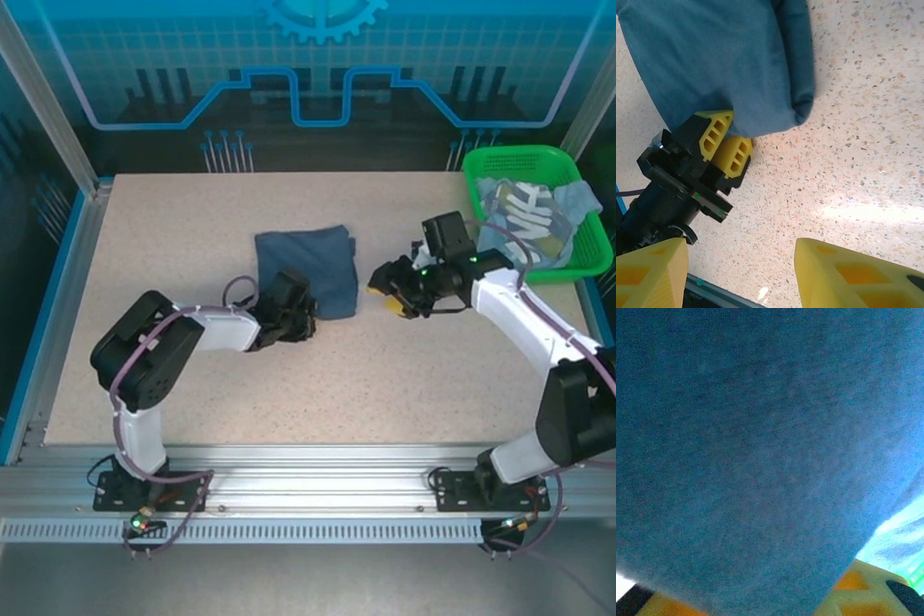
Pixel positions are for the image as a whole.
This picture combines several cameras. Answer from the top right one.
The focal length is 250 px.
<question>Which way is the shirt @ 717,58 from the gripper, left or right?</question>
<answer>Left, that's it.</answer>
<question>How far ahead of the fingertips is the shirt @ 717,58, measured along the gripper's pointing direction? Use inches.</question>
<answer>Roughly 7.2 inches.</answer>
